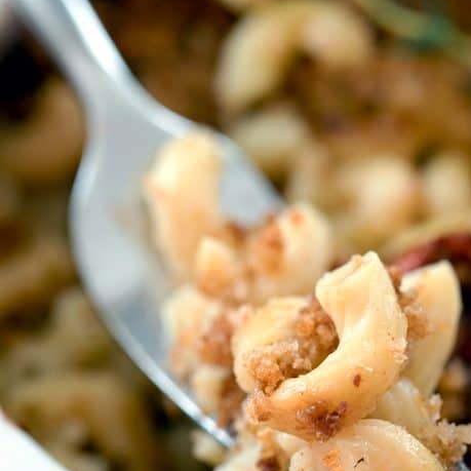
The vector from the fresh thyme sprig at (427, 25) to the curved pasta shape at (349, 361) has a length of 5 in.
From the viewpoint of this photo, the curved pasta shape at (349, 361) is 9 in away.
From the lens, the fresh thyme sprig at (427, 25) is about 13 in away.
